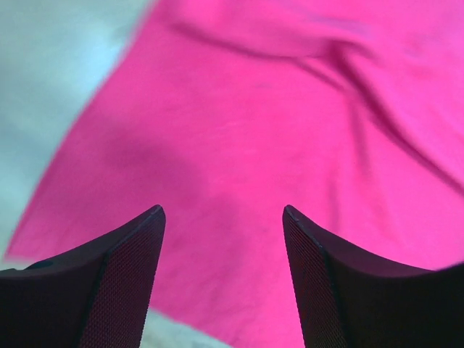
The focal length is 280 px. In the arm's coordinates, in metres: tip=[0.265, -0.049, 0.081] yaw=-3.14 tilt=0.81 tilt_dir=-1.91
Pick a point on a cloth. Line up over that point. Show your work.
Cloth: at (241, 110)
Spot straight below the gripper: (195, 191)
Error right in the image ≈ 0.036 m
Error up in the image ≈ 0.061 m
Image right, in the arm's axes = (cos(yaw), sin(yaw)) = (cos(-3.14), sin(-3.14)) = (-1.000, -0.002)
Image up, in the arm's axes = (-sin(yaw), cos(yaw)) = (0.002, -1.000)
Move = error right · image right + error up · image up = 0.036 · (-1.000, -0.002) + 0.061 · (0.002, -1.000) = (-0.036, -0.061) m
Goal = tip + move = (0.265, -0.049) + (-0.036, -0.061) = (0.229, -0.110) m
Distance to move = √((-0.036)² + (-0.061)²) = 0.071 m
Already lined up (within 0.02 m)? 0.071 ≥ 0.02, so no
